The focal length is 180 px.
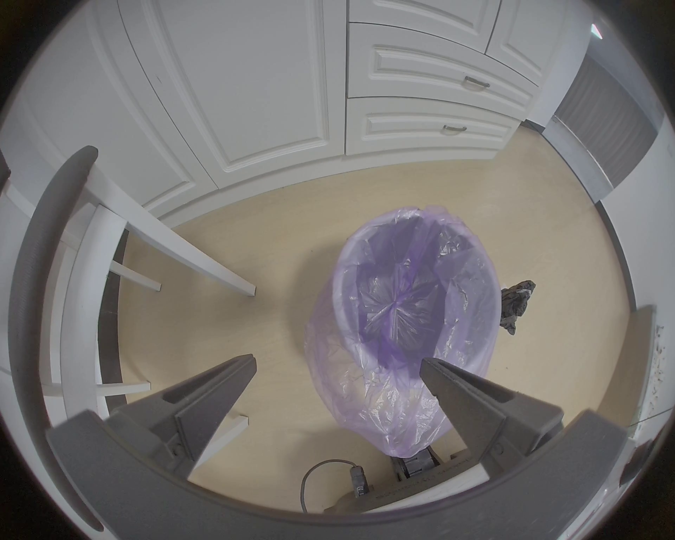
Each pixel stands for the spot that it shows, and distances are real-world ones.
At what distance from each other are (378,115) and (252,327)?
0.656m

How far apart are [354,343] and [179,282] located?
593 millimetres

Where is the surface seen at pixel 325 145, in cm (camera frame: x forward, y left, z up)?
(45.7, 3.5, 35.9)

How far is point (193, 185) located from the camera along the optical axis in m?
0.415

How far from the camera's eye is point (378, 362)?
161 mm

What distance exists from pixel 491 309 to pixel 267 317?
449 millimetres

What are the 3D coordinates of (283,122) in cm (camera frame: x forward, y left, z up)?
(36.0, 13.0, 36.3)

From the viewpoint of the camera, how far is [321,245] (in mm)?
496

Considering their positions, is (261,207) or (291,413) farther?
(261,207)

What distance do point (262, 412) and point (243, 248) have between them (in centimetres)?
44.3

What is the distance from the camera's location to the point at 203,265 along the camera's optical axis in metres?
0.259

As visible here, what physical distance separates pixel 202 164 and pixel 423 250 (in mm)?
561

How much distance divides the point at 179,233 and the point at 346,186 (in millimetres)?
622

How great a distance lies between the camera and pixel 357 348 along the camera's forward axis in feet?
0.556

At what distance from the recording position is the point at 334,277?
210 mm

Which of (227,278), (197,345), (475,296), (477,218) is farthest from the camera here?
(477,218)

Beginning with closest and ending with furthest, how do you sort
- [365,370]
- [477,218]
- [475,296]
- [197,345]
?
[365,370]
[475,296]
[197,345]
[477,218]

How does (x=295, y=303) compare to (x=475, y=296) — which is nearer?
(x=475, y=296)

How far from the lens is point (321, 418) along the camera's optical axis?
0.347 metres

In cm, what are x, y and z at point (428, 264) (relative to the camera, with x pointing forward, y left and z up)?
(24.6, -13.2, 1.0)

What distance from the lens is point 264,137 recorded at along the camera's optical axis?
1.249 feet

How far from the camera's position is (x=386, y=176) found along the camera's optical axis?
0.584m

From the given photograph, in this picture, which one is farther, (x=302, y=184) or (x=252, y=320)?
(x=302, y=184)
